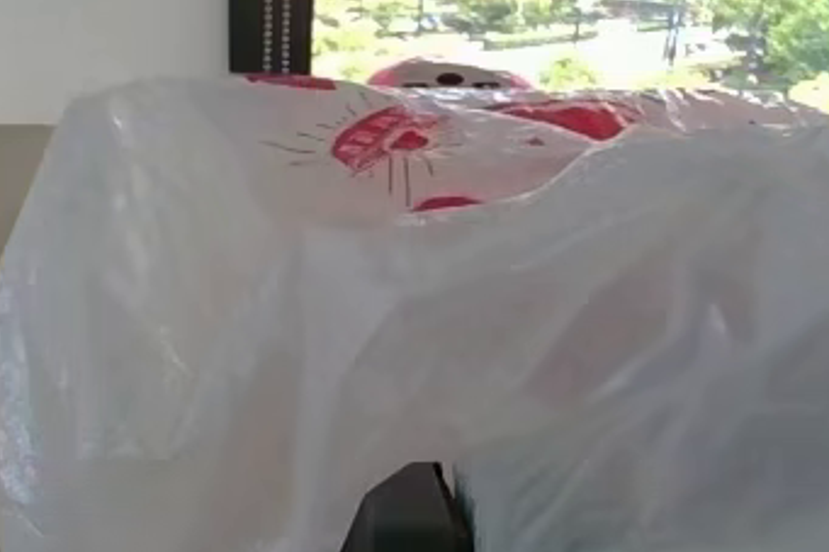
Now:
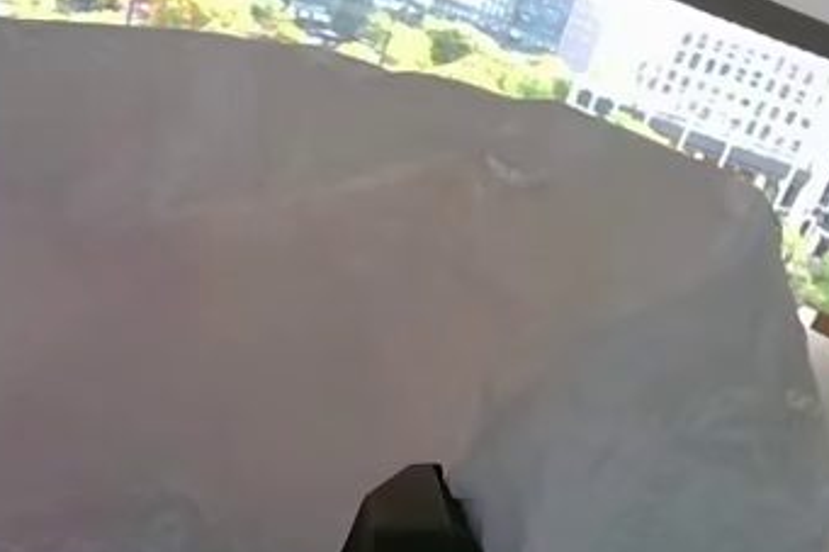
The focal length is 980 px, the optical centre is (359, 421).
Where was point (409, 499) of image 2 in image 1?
on the gripper
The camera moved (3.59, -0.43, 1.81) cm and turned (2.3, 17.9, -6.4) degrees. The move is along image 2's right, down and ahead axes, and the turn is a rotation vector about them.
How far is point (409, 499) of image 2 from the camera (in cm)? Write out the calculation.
Same point in image 1: it moves with the camera, so can't triangulate
Estimated depth ≈ 8.3 cm
